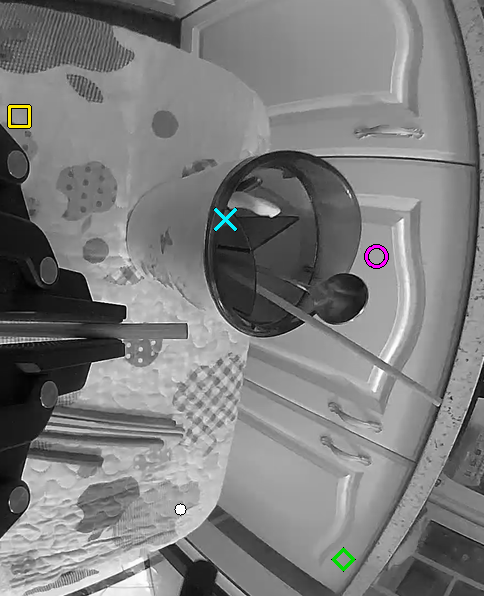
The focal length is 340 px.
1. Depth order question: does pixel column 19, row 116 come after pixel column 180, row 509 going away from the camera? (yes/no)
no
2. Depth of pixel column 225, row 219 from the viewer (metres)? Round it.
~0.23 metres
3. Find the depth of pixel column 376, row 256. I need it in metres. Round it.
~0.48 metres
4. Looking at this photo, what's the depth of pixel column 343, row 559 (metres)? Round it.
~0.55 metres
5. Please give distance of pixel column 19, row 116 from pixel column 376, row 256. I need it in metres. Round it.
~0.47 metres
